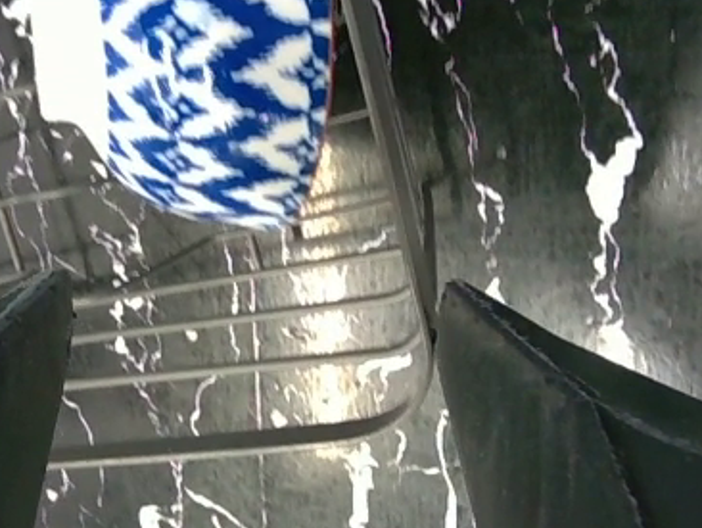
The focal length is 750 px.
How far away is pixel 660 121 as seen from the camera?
0.24 m

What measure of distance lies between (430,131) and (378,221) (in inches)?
1.47

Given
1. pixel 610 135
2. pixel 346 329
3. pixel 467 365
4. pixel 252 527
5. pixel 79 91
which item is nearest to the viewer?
pixel 467 365

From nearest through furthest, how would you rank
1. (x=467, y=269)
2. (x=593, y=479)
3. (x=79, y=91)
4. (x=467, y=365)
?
(x=593, y=479) → (x=467, y=365) → (x=79, y=91) → (x=467, y=269)

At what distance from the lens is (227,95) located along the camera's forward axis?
14.8 cm

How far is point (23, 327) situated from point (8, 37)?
228 mm

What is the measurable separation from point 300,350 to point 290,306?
18mm

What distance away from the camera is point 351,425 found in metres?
0.30

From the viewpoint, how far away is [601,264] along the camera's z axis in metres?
0.26

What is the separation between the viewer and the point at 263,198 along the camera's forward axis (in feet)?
0.56

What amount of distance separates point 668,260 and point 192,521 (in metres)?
0.22

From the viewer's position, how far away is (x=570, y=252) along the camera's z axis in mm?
257

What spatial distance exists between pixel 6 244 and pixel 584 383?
0.29m

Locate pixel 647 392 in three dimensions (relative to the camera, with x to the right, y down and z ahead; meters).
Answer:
(0.035, 0.015, 0.095)

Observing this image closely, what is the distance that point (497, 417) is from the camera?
0.382 ft

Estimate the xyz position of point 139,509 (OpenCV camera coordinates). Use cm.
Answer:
(-9.8, 11.3, 34.5)

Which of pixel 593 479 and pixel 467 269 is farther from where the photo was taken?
pixel 467 269

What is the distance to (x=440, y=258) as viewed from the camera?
0.27m

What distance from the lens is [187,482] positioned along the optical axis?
332 millimetres

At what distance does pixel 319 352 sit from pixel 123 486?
12.5 centimetres

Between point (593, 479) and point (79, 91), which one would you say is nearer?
point (593, 479)

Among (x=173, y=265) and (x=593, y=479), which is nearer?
(x=593, y=479)

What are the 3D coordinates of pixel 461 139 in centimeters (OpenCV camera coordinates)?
(3.7, -4.2, 25.6)
